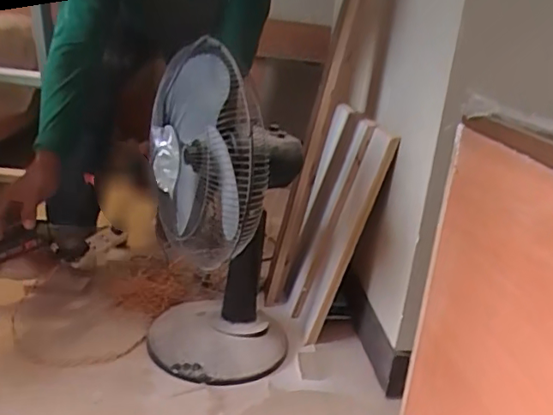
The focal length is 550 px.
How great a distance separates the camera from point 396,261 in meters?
1.26

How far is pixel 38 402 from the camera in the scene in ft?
3.45

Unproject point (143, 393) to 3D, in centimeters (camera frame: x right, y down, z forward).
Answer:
(-24.9, 34.9, 105.2)

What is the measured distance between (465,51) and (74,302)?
1.02 metres

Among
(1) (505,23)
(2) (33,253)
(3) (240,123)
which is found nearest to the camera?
(3) (240,123)

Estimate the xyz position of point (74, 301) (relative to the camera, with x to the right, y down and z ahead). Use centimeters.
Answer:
(-47.8, 22.3, 133.9)

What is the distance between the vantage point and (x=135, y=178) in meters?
1.40

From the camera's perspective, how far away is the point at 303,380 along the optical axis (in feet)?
3.66

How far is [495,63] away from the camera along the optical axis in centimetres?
104.2

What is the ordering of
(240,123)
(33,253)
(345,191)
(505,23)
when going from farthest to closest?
1. (345,191)
2. (33,253)
3. (505,23)
4. (240,123)

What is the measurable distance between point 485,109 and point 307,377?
688mm

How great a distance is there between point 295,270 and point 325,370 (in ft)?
0.98

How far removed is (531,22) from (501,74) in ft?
0.36

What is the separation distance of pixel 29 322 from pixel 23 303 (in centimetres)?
4.3

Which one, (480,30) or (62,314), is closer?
(480,30)

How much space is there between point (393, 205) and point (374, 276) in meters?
0.19

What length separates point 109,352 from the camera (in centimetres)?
114.4

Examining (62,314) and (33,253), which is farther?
(62,314)

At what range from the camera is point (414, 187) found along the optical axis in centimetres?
114.5

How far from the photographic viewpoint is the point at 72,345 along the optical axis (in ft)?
3.81

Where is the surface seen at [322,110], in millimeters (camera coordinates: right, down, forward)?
(102, -213, 1200)

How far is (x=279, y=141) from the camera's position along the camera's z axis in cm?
107.1

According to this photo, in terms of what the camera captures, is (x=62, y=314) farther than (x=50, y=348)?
Yes
